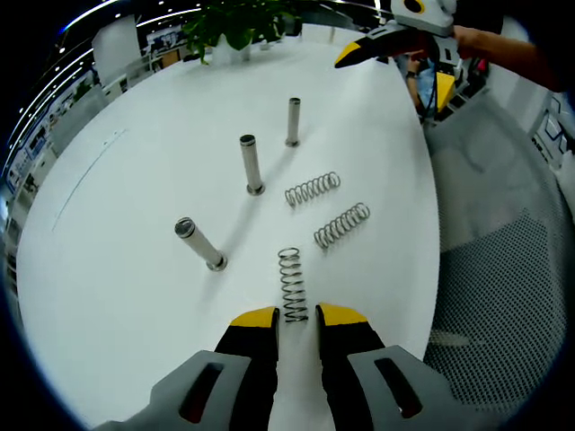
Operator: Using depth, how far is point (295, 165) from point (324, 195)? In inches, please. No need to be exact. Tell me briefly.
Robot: The segment joining point (295, 165) and point (324, 195) has a length of 2 in.
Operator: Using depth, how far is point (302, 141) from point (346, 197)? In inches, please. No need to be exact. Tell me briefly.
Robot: The segment joining point (302, 141) and point (346, 197) has a length of 4 in.
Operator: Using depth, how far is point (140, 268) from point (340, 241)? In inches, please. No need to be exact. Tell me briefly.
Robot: The segment joining point (140, 268) and point (340, 241) has a length of 7 in.
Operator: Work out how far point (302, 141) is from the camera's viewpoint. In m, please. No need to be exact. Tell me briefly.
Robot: The range from the camera to point (302, 141) is 0.22 m.
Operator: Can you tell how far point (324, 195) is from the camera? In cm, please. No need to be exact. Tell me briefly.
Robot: In camera coordinates, point (324, 195) has a depth of 18 cm.
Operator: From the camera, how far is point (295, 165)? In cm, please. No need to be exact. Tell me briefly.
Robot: Point (295, 165) lies at roughly 20 cm from the camera.
